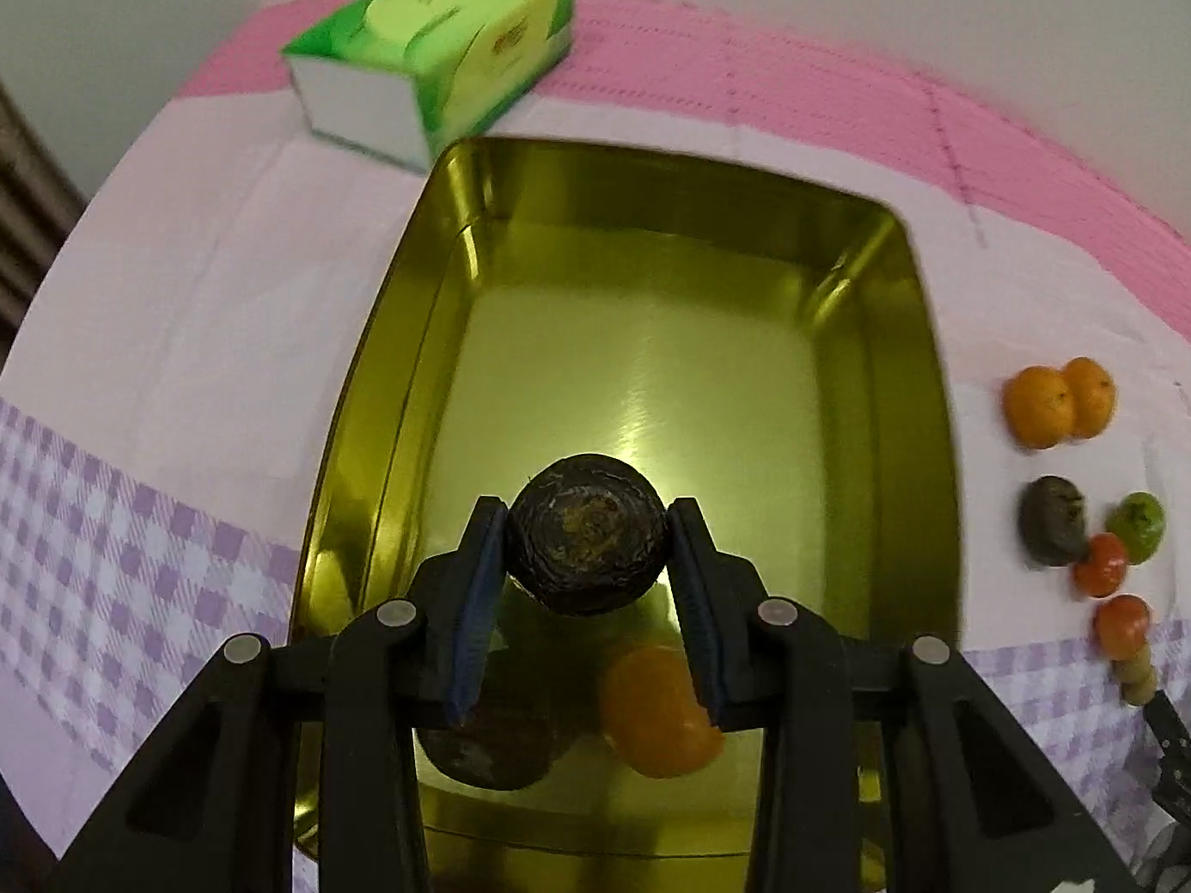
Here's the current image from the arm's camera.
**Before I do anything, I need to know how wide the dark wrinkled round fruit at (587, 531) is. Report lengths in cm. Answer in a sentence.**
The dark wrinkled round fruit at (587, 531) has a width of 3.5 cm.

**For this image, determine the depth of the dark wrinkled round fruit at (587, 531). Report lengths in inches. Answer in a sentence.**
From the lens, the dark wrinkled round fruit at (587, 531) is about 4.2 in away.

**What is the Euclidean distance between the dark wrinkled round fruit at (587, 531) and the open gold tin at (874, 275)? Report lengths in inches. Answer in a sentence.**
The 3D distance between the dark wrinkled round fruit at (587, 531) and the open gold tin at (874, 275) comes to 6.3 in.

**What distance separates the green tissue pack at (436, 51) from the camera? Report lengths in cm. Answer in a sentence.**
The green tissue pack at (436, 51) is at a depth of 18.4 cm.

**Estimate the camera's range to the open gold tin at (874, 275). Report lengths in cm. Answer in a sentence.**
From the viewpoint of this photo, the open gold tin at (874, 275) is 19.0 cm away.

